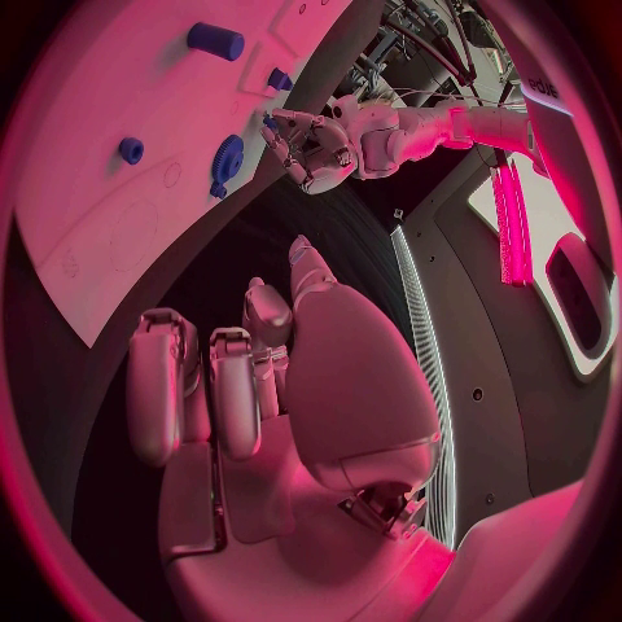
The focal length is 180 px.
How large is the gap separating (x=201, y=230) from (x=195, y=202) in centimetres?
10.8

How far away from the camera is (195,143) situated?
128 millimetres

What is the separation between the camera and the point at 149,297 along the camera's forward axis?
0.20 m

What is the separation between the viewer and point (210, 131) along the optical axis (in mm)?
136

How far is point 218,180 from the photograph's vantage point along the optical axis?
200 mm

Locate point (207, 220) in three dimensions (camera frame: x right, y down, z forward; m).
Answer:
(-0.195, -0.143, 0.298)

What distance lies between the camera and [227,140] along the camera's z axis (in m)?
0.17

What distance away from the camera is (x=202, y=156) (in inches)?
6.00

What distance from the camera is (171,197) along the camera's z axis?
14.4 centimetres

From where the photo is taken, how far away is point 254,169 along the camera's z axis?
1.054 ft

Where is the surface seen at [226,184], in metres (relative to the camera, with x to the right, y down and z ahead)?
(-0.138, -0.173, 0.253)

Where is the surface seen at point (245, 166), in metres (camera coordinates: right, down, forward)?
(-0.114, -0.218, 0.276)

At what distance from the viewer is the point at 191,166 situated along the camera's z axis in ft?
0.48

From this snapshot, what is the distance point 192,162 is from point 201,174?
0.100ft
